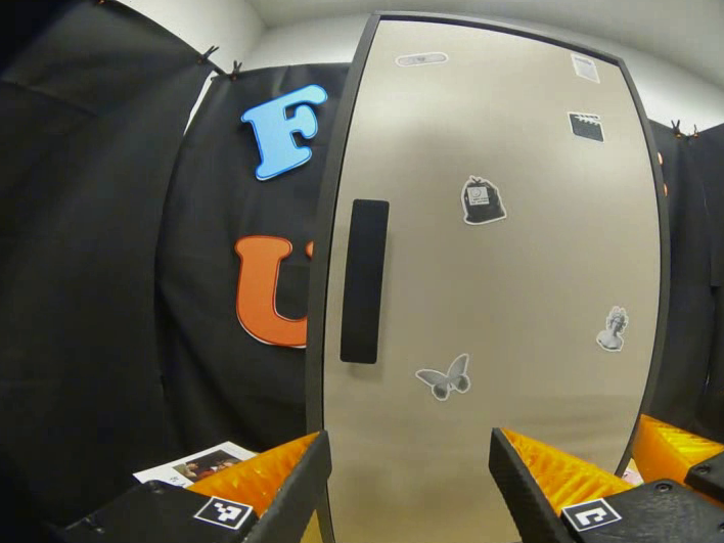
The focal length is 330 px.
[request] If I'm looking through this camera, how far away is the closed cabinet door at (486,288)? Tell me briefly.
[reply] About 25.4cm.
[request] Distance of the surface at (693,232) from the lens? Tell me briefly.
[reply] 64.5cm from the camera.
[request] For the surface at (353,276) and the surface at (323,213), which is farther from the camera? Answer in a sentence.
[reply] The surface at (323,213) sits farther back.
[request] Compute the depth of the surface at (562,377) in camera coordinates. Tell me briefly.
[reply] Looks like 23.6cm.
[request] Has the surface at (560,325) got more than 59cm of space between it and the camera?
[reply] No
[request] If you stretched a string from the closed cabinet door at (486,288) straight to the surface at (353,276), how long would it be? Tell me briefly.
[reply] Approximately 10.9cm.
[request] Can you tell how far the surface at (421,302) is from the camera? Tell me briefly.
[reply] 26.0cm or so.
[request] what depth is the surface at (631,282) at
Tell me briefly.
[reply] Around 23.4cm.
